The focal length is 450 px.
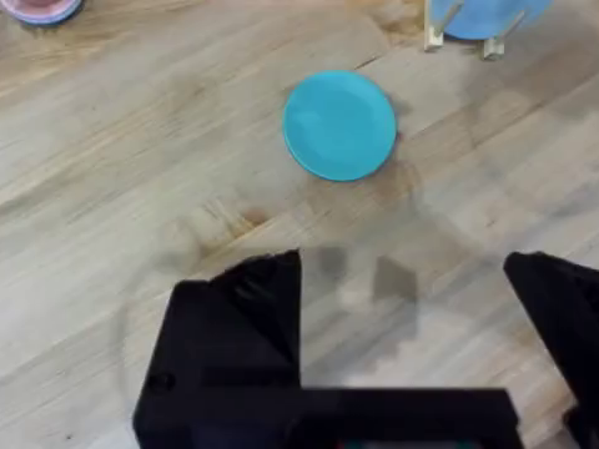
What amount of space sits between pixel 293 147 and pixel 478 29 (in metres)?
0.230

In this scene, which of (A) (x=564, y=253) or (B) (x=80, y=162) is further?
(A) (x=564, y=253)

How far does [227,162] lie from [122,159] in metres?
0.099

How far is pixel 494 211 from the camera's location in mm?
472

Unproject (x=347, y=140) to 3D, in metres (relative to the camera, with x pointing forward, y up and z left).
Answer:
(0.459, 0.085, -0.048)

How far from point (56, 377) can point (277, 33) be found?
0.391m

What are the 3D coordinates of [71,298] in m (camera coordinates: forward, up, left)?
(0.412, -0.067, 0.206)

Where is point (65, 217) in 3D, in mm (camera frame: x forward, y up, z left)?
(421, 6, 216)

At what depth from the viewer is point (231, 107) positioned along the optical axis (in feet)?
1.492

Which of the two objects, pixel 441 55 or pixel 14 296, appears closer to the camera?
pixel 14 296

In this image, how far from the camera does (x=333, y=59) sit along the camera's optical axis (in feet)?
1.558

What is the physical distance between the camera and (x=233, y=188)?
0.443 metres

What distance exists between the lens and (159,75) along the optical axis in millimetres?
451

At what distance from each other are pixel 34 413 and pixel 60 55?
0.331 m

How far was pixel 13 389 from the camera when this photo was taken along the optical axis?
1.296 ft

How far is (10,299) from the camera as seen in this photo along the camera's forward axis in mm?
405

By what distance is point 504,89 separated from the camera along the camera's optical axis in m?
0.493

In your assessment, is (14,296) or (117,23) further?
(117,23)

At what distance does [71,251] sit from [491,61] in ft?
1.544

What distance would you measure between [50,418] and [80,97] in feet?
0.965

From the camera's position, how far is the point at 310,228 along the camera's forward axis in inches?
17.57
